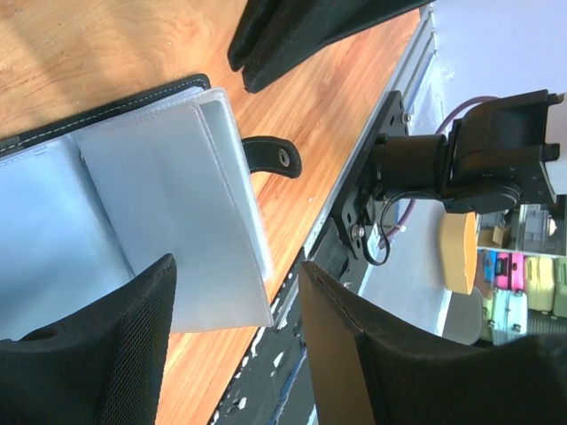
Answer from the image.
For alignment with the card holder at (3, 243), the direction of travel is left.
